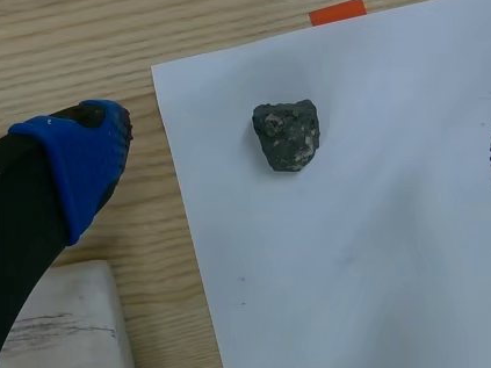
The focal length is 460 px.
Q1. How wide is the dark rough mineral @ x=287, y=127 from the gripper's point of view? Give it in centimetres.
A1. About 1.9 cm.

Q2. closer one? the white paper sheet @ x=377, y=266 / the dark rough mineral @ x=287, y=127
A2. The dark rough mineral.

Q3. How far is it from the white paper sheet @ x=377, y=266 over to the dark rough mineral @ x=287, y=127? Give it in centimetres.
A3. About 6.7 cm.

